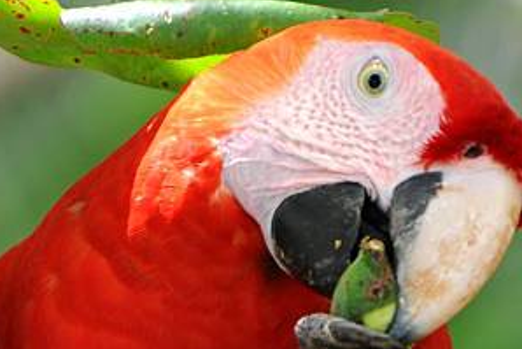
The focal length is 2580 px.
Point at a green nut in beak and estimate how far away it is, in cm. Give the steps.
Position in the image: (368, 288)
Opposite edges: (363, 325), (373, 237)
Size in pixels = √((373 − 363)² + (325 − 237)²) = 89 px
True size ≈ 3.4 cm
Distance = focal length × true size ÷ size in pixels = 2580 × 3.4 ÷ 89 = 98.6 cm
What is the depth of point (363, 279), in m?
0.997
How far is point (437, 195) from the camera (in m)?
1.010
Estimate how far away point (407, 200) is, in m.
1.015
